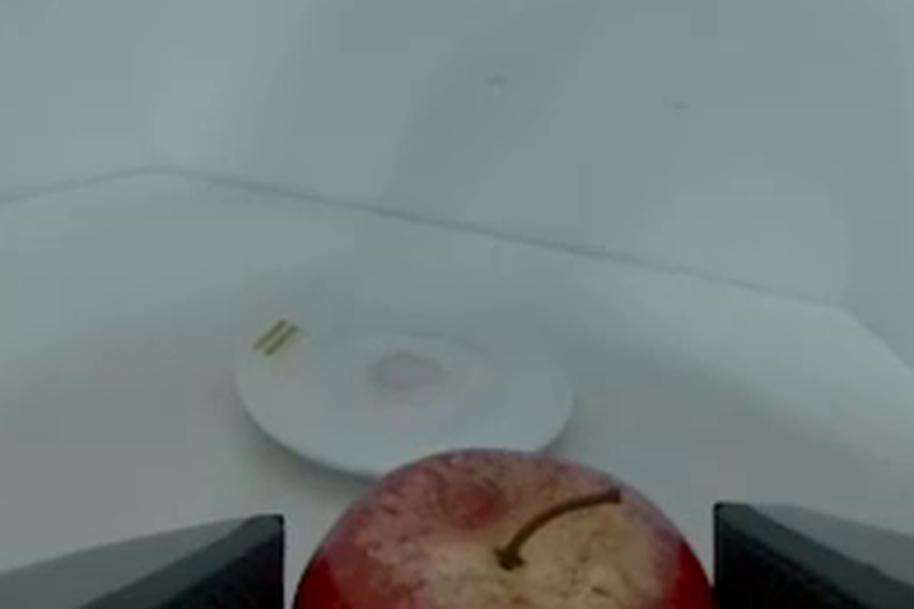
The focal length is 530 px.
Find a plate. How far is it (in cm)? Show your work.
Pixel: (404, 400)
Edges: (238, 392), (569, 423)
Size in the image = √((569 − 238)² + (423 − 392)²) = 332 px
Real size ≈ 15.5 cm
Distance = focal length × real size ÷ size in the image = 530 × 15.5 ÷ 332 = 24.7 cm
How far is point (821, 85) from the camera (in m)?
0.458
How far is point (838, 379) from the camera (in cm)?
35.6
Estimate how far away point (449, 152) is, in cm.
51.8
